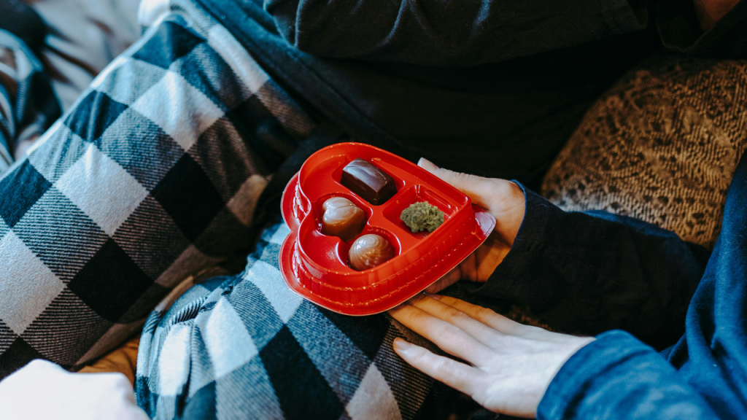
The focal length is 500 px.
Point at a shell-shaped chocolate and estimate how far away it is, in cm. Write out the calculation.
Location: (370, 251)
Opposite edges: (348, 259), (391, 244)
Size in the image = sqrt((391 - 348)**2 + (259 - 244)**2) = 46 px
Actual size ~ 2.6 cm
Depth = focal length * actual size / size in the image = 500 * 2.6 / 46 = 28.3 cm
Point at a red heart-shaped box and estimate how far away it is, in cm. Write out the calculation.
Location: (411, 250)
Opposite edges: (286, 238), (494, 225)
Size in the image = sqrt((494 - 286)**2 + (238 - 225)**2) = 208 px
Actual size ~ 12.9 cm
Depth = focal length * actual size / size in the image = 500 * 12.9 / 208 = 31.0 cm
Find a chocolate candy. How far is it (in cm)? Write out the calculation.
Location: (368, 181)
Opposite edges: (343, 168), (392, 195)
Size in the image = sqrt((392 - 343)**2 + (195 - 168)**2) = 56 px
Actual size ~ 3.6 cm
Depth = focal length * actual size / size in the image = 500 * 3.6 / 56 = 32.1 cm
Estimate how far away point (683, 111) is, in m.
0.377
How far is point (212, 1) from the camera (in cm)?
40.0
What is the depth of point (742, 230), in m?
0.312
